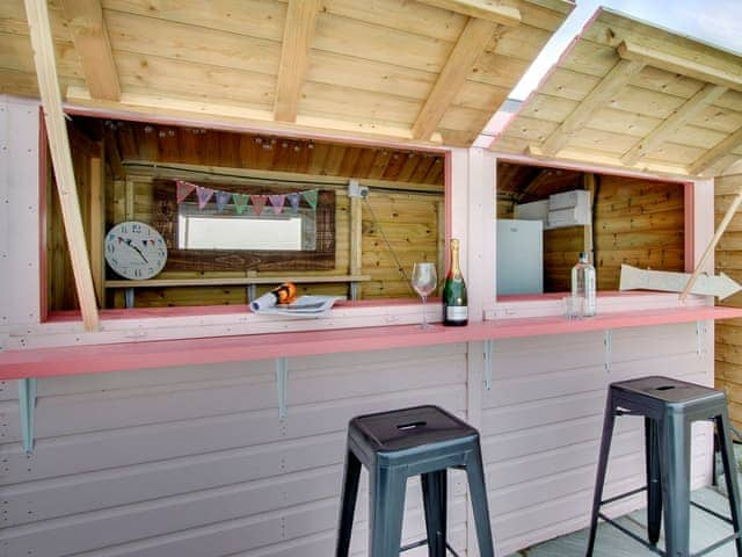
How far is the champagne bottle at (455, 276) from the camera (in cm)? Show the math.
Edge pixels: (455, 238), (455, 325)
Actual size ~ 34.0 cm
Apparent size = 325 - 238 = 87 px
Focal length ~ 400 px
Depth = focal length * actual size / apparent size = 400 * 34.0 / 87 = 156.3 cm
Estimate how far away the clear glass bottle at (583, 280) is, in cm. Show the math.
Edge pixels: (583, 251), (583, 316)
Actual size ~ 30.5 cm
Apparent size = 316 - 251 = 65 px
Depth = focal length * actual size / apparent size = 400 * 30.5 / 65 = 187.7 cm
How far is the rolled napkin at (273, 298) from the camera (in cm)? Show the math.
Edge pixels: (250, 303), (296, 291)
Actual size ~ 17.2 cm
Apparent size = sqrt((296 - 250)**2 + (303 - 291)**2) = 48 px
Depth = focal length * actual size / apparent size = 400 * 17.2 / 48 = 143.3 cm
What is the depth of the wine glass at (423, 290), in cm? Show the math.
Edge pixels: (424, 262), (424, 328)
Actual size ~ 23.9 cm
Apparent size = 328 - 262 = 66 px
Depth = focal length * actual size / apparent size = 400 * 23.9 / 66 = 144.8 cm
